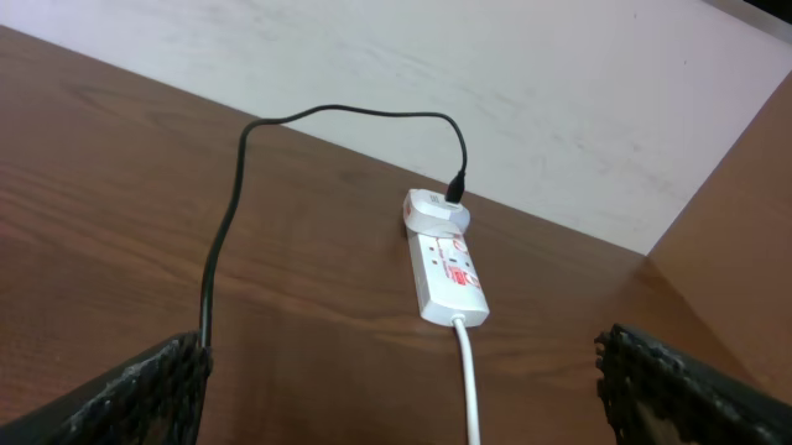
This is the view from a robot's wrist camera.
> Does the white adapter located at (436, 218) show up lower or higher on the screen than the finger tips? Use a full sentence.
In the 2D image, the white adapter located at (436, 218) appears higher than the finger tips.
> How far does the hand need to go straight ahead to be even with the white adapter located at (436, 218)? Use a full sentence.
For the fingertips to be even with the white adapter located at (436, 218), the arm must advance 31.3 cm.
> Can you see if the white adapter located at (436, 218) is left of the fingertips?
Nope.
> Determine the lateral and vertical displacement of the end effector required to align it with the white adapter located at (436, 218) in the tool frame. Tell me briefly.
You'd move 4.4 cm right and 10.1 cm down.
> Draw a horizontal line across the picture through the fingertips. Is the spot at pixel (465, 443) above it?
Nope.
